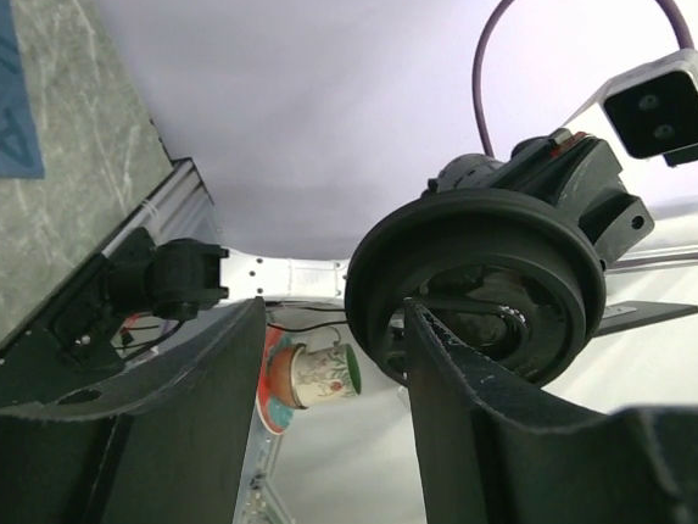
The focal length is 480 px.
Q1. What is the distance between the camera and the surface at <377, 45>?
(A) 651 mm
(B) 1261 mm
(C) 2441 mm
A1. (A) 651 mm

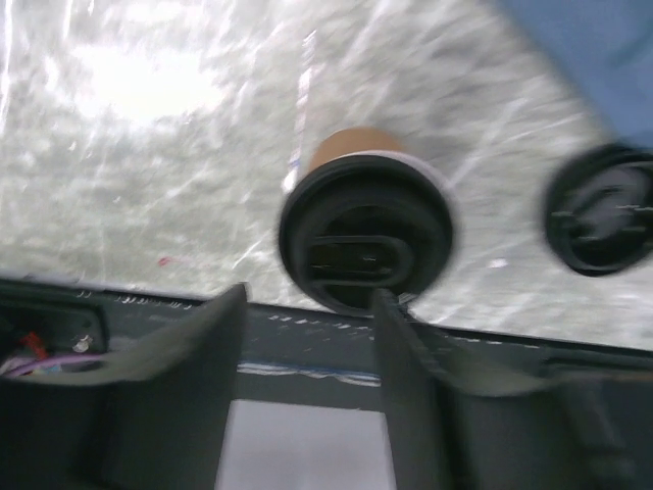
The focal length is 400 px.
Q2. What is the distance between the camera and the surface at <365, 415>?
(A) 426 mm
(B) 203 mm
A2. (A) 426 mm

